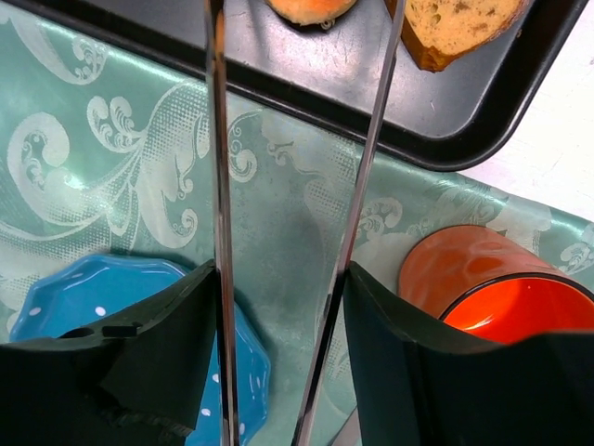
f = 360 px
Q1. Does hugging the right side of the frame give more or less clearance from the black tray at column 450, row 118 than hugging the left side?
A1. less

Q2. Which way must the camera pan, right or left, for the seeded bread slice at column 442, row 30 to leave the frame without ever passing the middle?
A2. left

